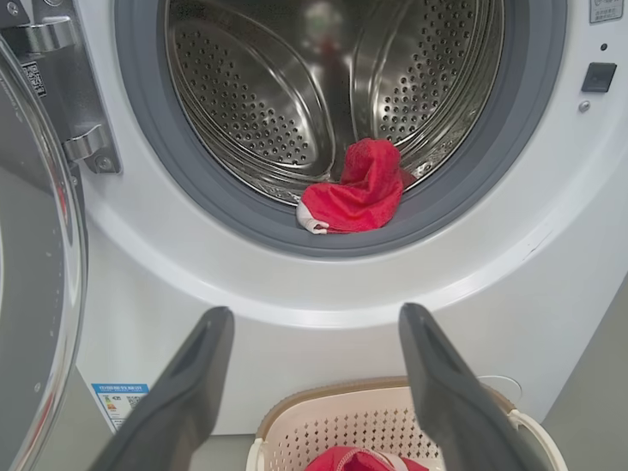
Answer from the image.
What is the depth value of the point at (x=601, y=337)?
72.6 centimetres
What is the depth value of the point at (x=434, y=370)?
8.0 centimetres
What is the depth value of the point at (x=137, y=11)?
30.9 centimetres
